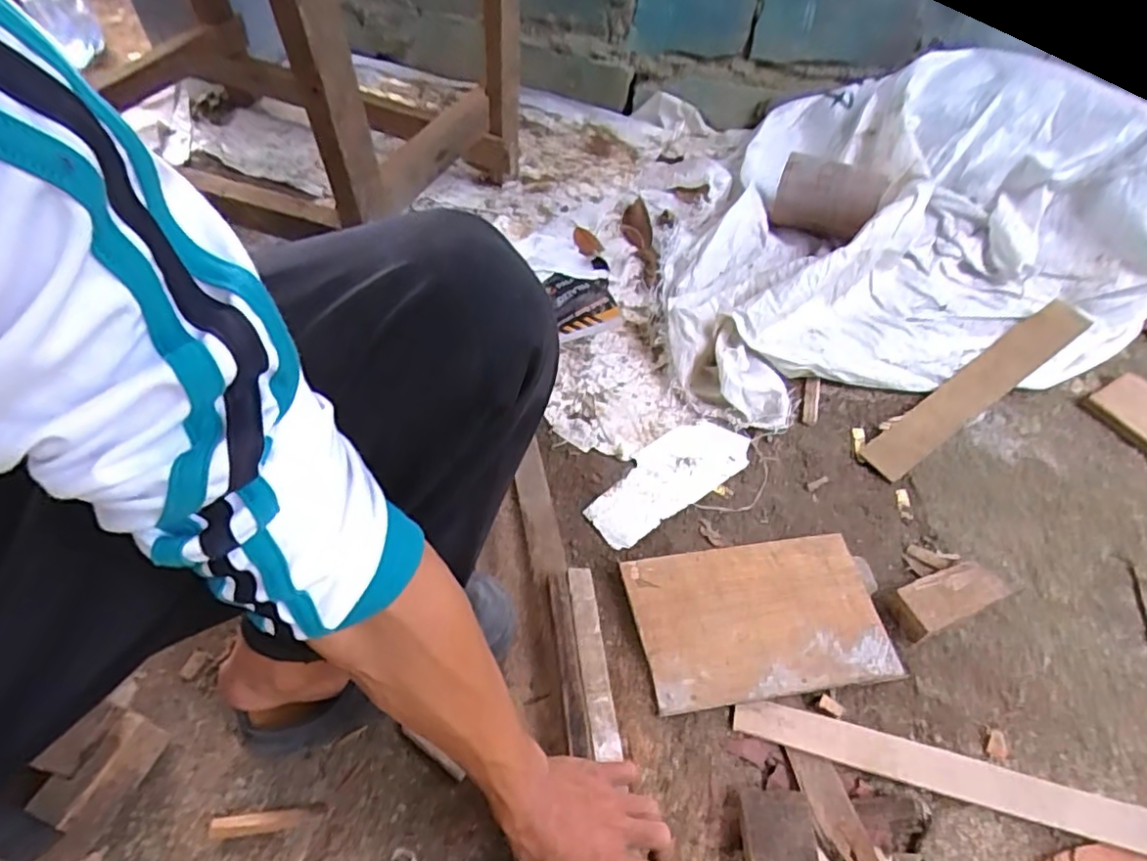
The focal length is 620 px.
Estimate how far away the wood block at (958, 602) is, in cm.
69.0
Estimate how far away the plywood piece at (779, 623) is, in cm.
68.5
